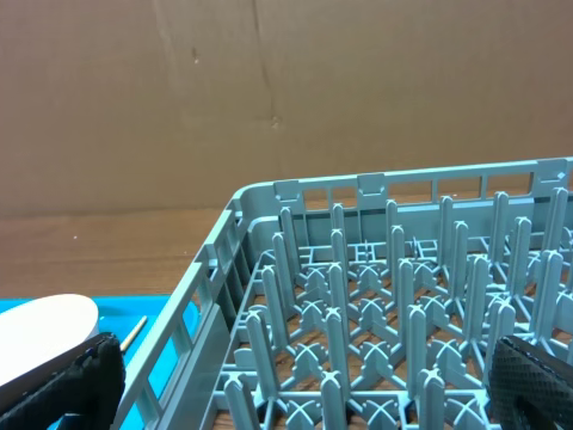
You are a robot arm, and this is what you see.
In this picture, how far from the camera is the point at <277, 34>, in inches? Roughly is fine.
About 21 inches from the camera.

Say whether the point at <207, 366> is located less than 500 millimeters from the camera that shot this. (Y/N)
Y

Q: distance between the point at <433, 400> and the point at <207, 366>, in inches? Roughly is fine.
About 7 inches, straight-line.

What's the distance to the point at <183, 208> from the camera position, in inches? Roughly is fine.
The point at <183, 208> sits about 27 inches away.

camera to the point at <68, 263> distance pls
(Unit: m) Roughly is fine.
Close to 0.57 meters.

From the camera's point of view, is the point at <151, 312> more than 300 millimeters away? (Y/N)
Y

